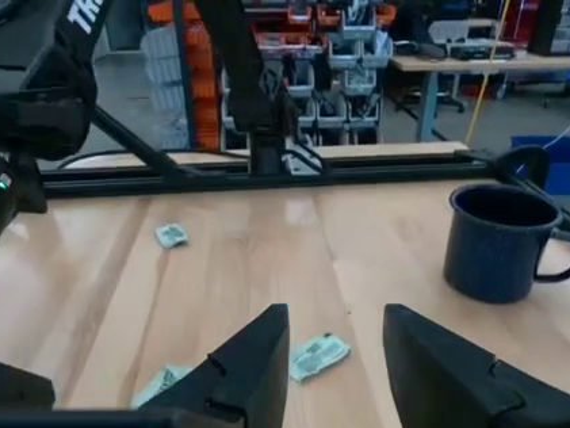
Tell me whether the black mug at 504,229 is left or right of the end effector.
right
fingertips to the black mug at 504,229, forward component along the tool axis only, in centimeters? Roughly is fine. Digits only.
27
